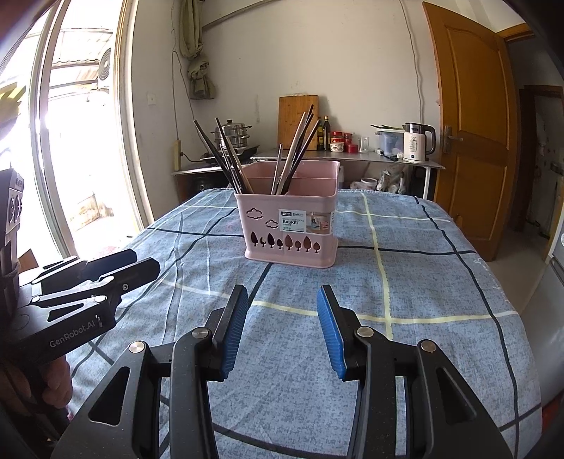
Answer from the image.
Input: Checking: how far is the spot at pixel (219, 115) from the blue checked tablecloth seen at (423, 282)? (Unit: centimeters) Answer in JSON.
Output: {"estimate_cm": 191.2}
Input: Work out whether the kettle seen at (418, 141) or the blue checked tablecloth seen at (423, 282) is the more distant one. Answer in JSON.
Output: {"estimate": "kettle"}
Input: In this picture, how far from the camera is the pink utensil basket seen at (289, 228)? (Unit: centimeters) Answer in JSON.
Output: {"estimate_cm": 30.7}
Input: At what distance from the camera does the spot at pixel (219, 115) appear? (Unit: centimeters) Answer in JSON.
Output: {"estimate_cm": 162.2}
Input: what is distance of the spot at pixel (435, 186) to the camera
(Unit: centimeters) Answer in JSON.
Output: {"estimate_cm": 114.9}
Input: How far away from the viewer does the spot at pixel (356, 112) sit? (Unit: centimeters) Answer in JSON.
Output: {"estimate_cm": 135.7}
